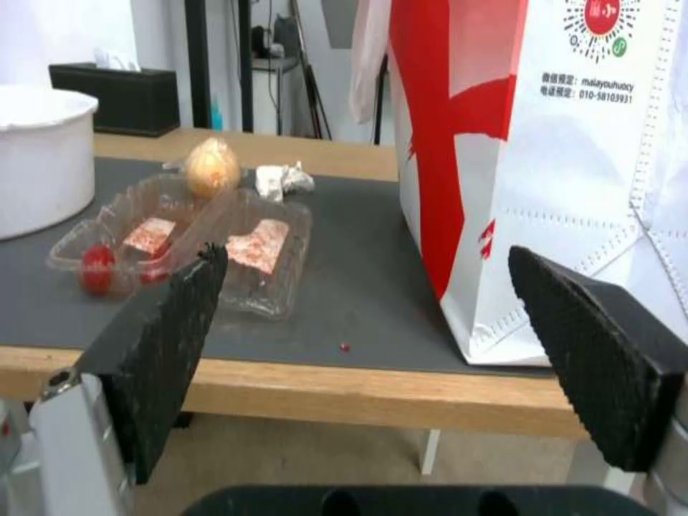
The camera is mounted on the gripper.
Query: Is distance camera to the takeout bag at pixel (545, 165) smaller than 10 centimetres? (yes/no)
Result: no
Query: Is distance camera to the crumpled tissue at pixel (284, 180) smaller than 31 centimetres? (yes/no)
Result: no
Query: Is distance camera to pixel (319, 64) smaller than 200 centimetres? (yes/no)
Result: no
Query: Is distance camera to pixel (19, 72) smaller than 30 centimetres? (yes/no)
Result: no
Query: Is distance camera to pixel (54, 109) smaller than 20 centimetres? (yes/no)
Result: no
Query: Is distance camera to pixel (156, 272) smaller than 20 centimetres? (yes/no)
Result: no
